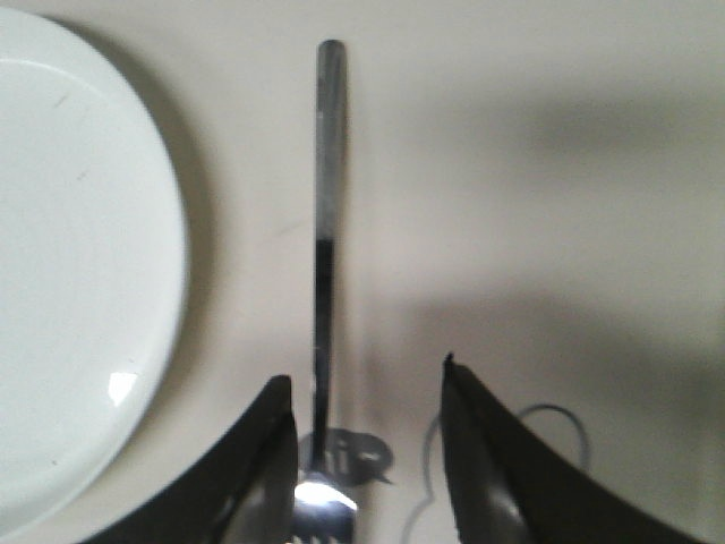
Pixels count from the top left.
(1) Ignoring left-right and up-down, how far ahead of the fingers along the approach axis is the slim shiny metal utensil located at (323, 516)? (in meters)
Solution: 0.033 m
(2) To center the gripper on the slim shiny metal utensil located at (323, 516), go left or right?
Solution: Left
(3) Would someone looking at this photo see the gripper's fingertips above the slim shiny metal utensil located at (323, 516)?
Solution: Yes
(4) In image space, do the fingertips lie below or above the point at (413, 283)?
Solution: Below
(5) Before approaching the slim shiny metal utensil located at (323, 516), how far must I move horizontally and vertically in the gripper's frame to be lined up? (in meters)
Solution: Left: 0.014 m and down: 0.061 m
